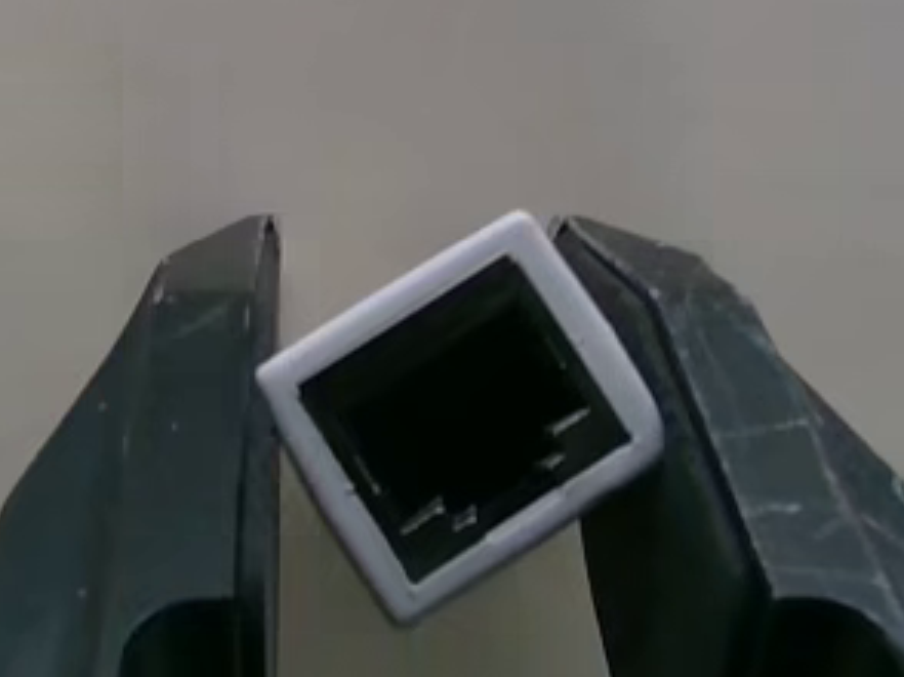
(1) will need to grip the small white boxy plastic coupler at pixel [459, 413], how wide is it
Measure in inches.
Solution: around 0.8 inches
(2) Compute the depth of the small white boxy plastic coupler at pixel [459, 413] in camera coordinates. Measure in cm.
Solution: around 7.8 centimeters
